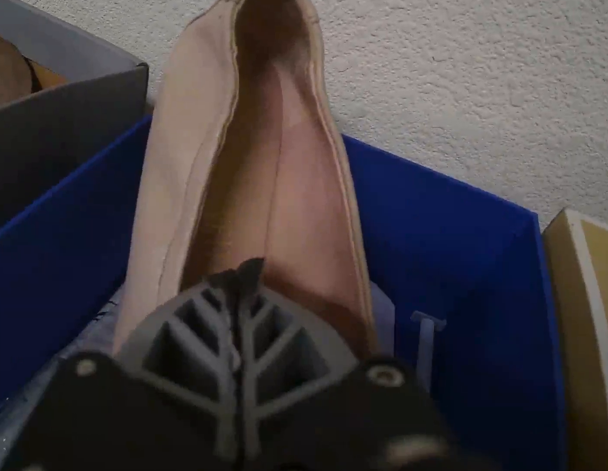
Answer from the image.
farther object (the beige ballet flat located at (194, 169) | the blue shoe box located at (458, 227)): the blue shoe box
range to the surface at (471, 395): 17 cm
3D distance between the beige ballet flat located at (194, 169) and the surface at (215, 400): 7 cm
